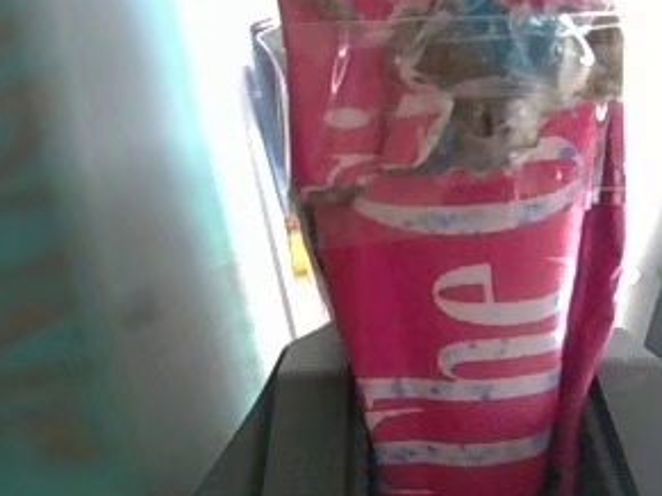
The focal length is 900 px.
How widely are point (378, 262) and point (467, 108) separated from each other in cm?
1.3

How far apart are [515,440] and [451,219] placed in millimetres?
19

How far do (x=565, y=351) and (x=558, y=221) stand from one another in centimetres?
1.2

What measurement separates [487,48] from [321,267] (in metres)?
0.02

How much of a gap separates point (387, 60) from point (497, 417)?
0.03m

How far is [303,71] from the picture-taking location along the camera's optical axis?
6.6 centimetres

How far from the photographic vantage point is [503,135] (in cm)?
6.5

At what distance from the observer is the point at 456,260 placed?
2.60 inches

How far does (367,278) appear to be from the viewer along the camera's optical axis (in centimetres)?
6.8

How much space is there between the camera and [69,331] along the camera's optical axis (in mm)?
93

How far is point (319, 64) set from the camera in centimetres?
6.5

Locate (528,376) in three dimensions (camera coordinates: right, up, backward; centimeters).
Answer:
(1.5, -1.0, -6.9)

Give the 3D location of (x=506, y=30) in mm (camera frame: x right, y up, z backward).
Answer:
(13, 15, -64)

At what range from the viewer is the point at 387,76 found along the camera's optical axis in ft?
0.21

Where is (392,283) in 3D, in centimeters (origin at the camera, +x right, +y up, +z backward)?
(0.5, -0.3, -6.7)

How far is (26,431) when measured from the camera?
92 mm

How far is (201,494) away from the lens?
67 millimetres
